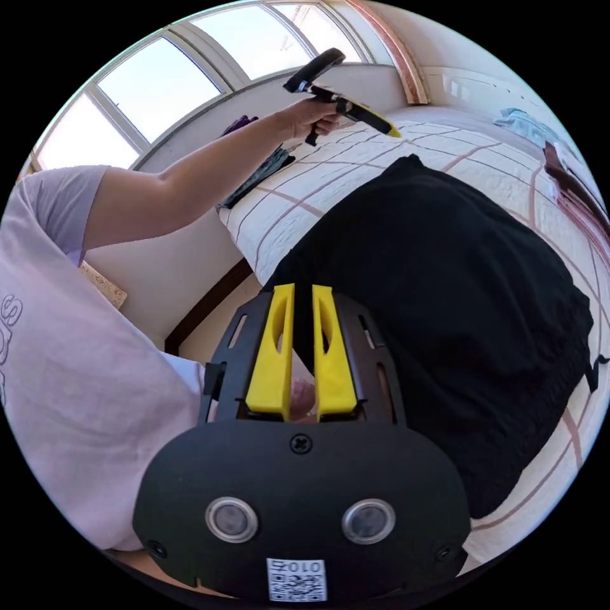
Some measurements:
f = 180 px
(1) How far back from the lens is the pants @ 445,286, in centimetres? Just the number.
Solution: 13.0
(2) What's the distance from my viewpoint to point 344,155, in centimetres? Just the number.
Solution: 41.2
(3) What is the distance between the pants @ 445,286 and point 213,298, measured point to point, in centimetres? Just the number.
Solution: 150.9
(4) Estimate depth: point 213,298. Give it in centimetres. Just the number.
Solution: 135.3
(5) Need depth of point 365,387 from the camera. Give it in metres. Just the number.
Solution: 0.065
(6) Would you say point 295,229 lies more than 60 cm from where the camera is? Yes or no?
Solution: No.
